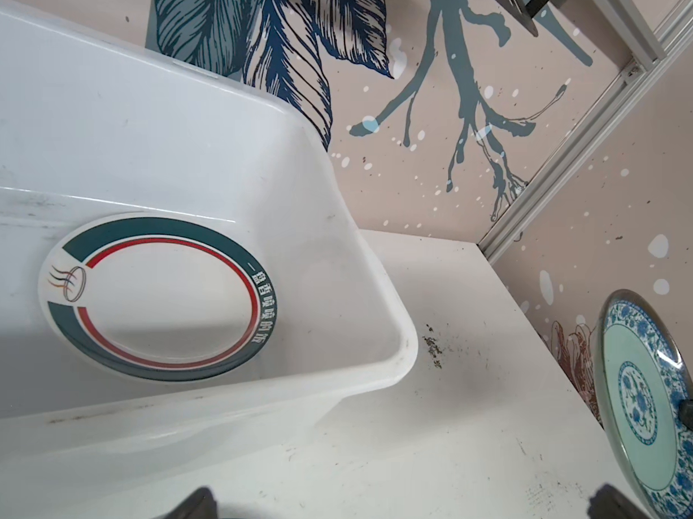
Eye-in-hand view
If the robot kept only the left half of the image, would the part of the white plastic bin at pixel (33, 129) still be visible?
yes
Drag the blue-green patterned plate at pixel (639, 369) horizontally toward the nearest side edge of the frame. Which of its sides is at the front, right or left?
right
